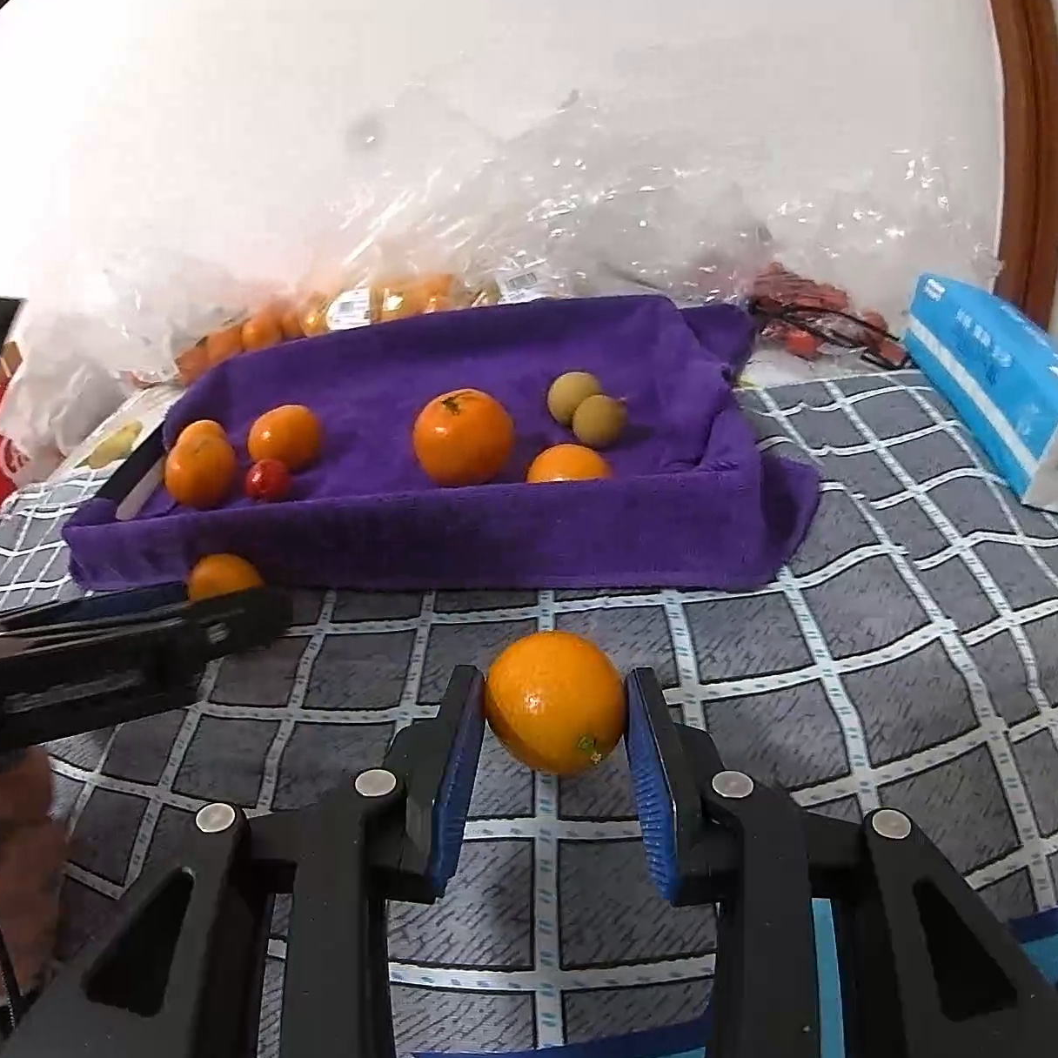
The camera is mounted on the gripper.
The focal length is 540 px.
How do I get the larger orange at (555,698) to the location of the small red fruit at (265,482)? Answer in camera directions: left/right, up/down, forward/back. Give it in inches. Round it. left 5 inches, up 2 inches, forward 5 inches
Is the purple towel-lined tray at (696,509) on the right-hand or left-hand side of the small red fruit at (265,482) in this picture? right
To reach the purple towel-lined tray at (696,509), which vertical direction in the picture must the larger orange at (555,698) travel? up
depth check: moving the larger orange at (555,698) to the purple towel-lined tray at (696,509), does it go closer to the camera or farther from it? farther
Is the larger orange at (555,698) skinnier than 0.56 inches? no
